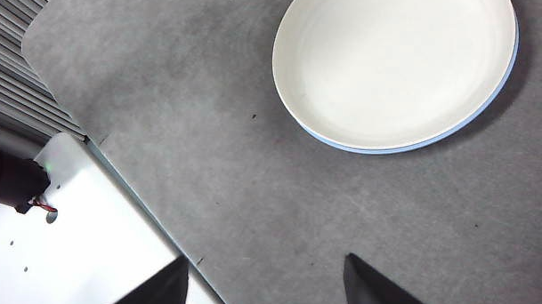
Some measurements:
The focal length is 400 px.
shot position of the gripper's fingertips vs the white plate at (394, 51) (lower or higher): Lower
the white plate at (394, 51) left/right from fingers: Right: 11.9 centimeters
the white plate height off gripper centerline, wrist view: Up: 4.2 centimeters
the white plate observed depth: 37.0 centimeters
